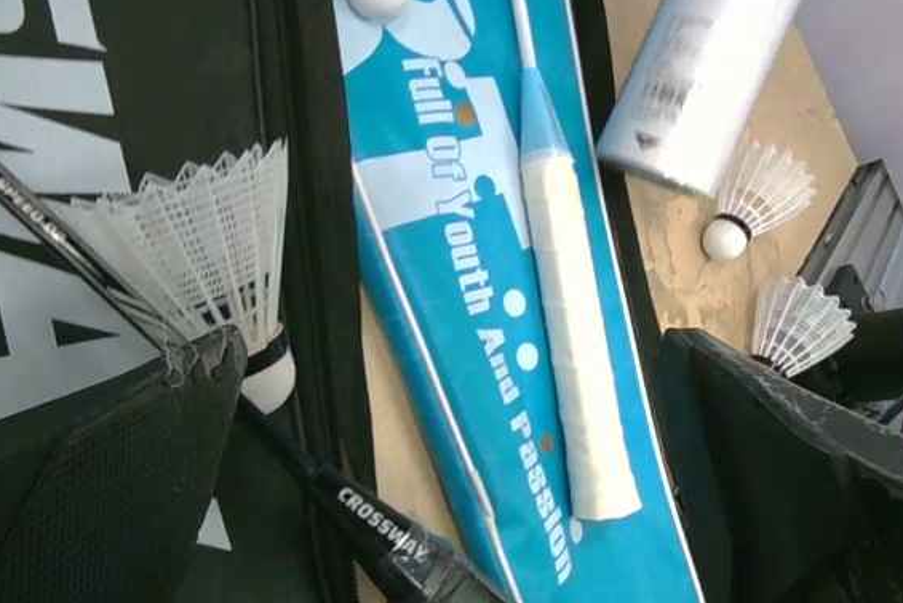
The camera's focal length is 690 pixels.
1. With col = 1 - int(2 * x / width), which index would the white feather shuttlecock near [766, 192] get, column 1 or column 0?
Column 0
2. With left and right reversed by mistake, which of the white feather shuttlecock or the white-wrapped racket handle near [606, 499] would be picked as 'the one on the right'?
The white-wrapped racket handle
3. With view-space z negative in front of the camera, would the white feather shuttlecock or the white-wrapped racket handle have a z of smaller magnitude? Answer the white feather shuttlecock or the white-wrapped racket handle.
The white-wrapped racket handle
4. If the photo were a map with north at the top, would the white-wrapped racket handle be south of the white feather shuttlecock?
Yes
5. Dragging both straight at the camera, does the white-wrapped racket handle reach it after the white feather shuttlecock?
No
